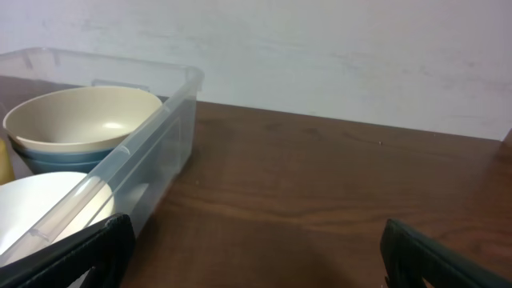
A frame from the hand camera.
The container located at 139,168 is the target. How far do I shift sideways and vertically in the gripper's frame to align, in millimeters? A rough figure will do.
The in-plane displacement from the gripper axis to the container located at 139,168 amounts to 101 millimetres left and 44 millimetres down.
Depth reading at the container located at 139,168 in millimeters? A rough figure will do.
It's roughly 228 millimetres from the lens.
